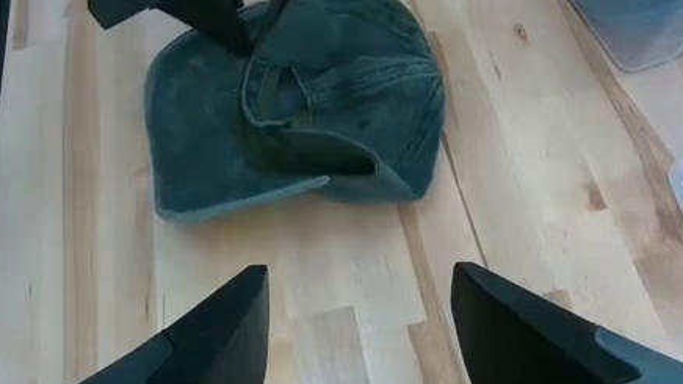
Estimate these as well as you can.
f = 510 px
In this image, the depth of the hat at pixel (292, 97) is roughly 38.8cm.
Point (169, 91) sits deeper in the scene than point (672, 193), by 5.5cm.
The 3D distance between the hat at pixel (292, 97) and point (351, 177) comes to 9.8cm.
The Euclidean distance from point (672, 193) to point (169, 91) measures 35.8cm.
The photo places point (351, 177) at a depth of 32.7cm.
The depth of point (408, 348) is 31.5cm.
